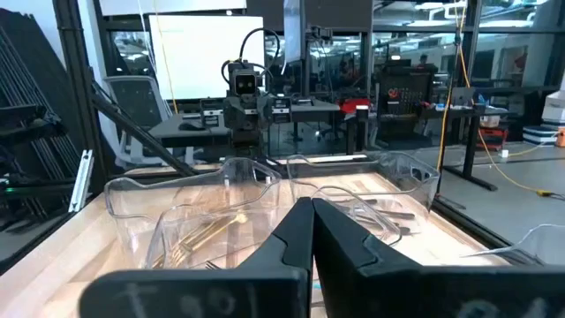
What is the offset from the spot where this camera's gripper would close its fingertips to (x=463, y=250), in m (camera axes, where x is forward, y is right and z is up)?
(0.335, 0.263, -0.125)

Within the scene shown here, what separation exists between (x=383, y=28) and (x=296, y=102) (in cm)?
334.5

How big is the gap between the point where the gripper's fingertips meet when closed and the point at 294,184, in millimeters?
619

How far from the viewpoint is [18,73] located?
2.265 meters

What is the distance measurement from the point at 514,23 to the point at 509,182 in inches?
106.40

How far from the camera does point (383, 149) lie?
3170 mm

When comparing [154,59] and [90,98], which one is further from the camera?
[154,59]

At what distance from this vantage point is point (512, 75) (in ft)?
14.541

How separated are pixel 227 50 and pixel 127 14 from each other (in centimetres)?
122.6

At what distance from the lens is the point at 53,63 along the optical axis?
2.670 metres

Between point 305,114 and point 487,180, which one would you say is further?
point 487,180

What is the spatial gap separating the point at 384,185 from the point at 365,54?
3.344 meters

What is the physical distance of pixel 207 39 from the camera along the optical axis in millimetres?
3055

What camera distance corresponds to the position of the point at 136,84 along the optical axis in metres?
2.047

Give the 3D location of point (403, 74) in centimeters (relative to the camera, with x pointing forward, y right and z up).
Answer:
(233.6, 94.3, 68.6)

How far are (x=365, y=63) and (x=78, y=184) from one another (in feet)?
11.842

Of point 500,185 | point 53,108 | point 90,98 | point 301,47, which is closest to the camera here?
point 90,98

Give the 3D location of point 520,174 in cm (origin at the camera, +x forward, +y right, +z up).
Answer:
(327.0, 268.2, -18.4)

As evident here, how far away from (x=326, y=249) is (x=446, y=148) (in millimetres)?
4067

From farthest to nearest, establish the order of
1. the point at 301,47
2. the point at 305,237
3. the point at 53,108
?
1. the point at 53,108
2. the point at 301,47
3. the point at 305,237

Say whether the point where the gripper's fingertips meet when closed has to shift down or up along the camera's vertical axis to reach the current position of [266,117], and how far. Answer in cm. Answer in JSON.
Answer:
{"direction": "up", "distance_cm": 10.1}

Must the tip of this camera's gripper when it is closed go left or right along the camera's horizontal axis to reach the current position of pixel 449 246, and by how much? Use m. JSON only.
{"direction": "right", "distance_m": 0.249}

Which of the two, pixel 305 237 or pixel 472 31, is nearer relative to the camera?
pixel 305 237

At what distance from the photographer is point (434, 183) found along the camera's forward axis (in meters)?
0.481

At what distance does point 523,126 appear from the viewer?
15.177ft

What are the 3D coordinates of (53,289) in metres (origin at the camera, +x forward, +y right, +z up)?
(0.378, -0.313, -0.174)

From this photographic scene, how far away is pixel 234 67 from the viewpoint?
2.040 feet
